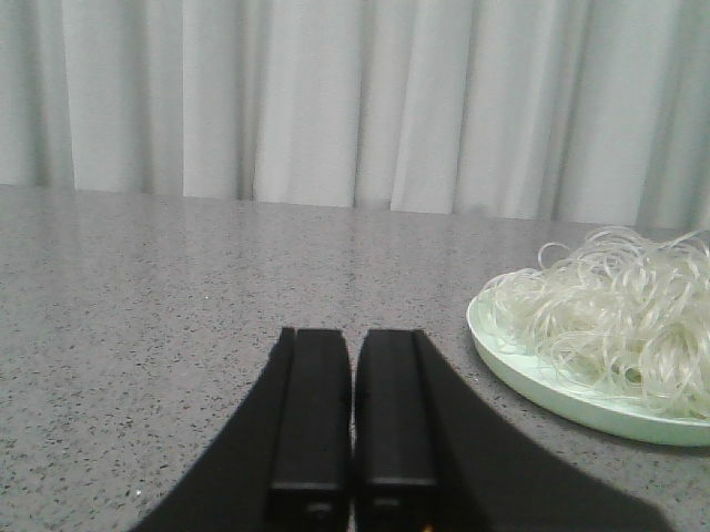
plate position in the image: (521, 371)
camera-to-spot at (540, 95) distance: 667 millimetres
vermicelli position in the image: (621, 316)
